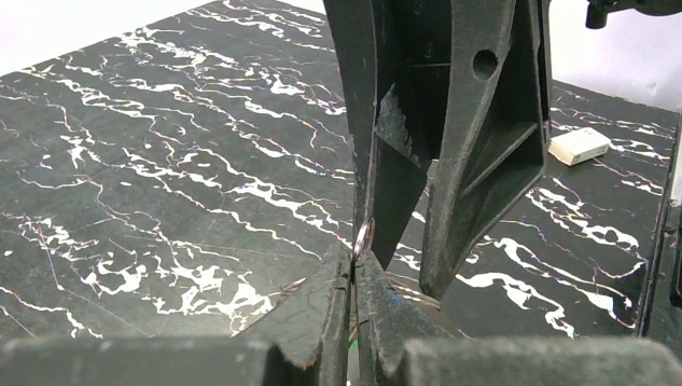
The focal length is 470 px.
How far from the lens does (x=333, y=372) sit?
0.237 ft

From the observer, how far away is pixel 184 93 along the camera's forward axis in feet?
1.80

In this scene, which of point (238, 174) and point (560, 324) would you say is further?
point (238, 174)

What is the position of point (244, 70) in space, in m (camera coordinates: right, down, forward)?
(-0.122, -0.155, 0.598)

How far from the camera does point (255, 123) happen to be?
0.50 metres

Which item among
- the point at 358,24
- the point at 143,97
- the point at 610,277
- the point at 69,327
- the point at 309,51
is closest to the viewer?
the point at 358,24

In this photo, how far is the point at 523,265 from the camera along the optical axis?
35.4 centimetres

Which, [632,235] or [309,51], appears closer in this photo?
[632,235]

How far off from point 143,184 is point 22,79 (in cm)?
27.9

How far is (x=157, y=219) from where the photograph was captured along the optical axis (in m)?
0.39

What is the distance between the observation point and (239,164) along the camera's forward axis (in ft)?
1.46

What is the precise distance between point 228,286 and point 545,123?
0.24 meters

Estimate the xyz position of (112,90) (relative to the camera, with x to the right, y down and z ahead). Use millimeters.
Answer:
(-264, -119, 549)

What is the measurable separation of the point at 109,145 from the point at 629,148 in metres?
0.54

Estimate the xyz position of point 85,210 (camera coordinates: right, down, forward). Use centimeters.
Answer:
(-21.1, 1.5, 39.2)

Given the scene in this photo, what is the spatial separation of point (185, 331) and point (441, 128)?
21.6 cm

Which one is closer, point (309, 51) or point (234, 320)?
point (234, 320)

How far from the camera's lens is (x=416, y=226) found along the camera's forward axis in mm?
386

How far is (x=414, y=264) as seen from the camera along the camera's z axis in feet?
1.16

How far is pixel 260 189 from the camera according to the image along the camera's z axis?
0.42 metres

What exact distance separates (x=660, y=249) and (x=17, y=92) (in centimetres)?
67.2

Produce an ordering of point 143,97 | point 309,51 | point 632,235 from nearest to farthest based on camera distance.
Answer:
point 632,235, point 143,97, point 309,51
